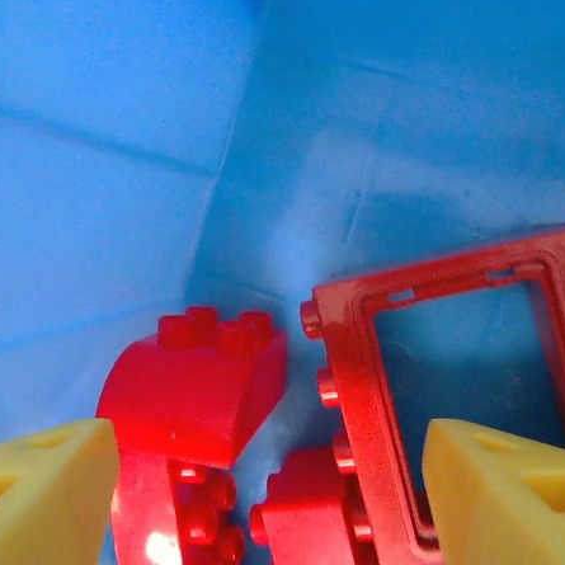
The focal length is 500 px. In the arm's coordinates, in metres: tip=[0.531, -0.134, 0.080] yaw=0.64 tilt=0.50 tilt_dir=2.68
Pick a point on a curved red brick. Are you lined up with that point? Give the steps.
Curved red brick: pixel (193, 381)
Spot straight below the gripper: (310, 385)
Offset right in the picture ≈ -0.022 m
Offset up in the picture ≈ 0.008 m
Picture right, in the arm's axes = (cos(yaw), sin(yaw)) = (cos(0.64), sin(0.64)) = (0.802, 0.597)
Picture up, in the arm's axes = (-sin(yaw), cos(yaw)) = (-0.597, 0.802)
Move = offset right × picture right + offset up × picture up = -0.022 × (0.802, 0.597) + 0.008 × (-0.597, 0.802) = (-0.022, -0.007) m
Target = tip + move = (0.531, -0.134) + (-0.022, -0.007) = (0.509, -0.141) m
Distance to move = √((-0.022)² + (-0.007)²) = 0.023 m
Lined up (within 0.02 m)? 0.023 ≥ 0.02, so no
